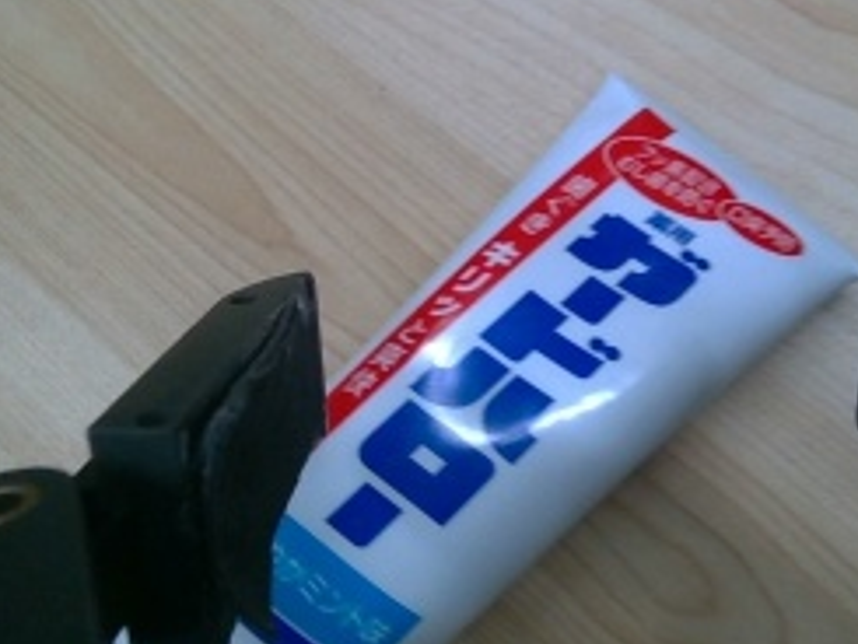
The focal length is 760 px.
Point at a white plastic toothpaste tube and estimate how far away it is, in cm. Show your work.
Location: (576, 418)
Edges: (385, 325), (587, 509)
Size in the image = sqrt((587 - 385)^2 + (509 - 325)^2) = 273 px
Actual size: about 4.7 cm
Depth = focal length * actual size / size in the image = 760 * 4.7 / 273 = 13.1 cm
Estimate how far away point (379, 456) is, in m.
0.12
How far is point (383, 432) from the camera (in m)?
0.12
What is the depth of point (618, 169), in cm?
13.9
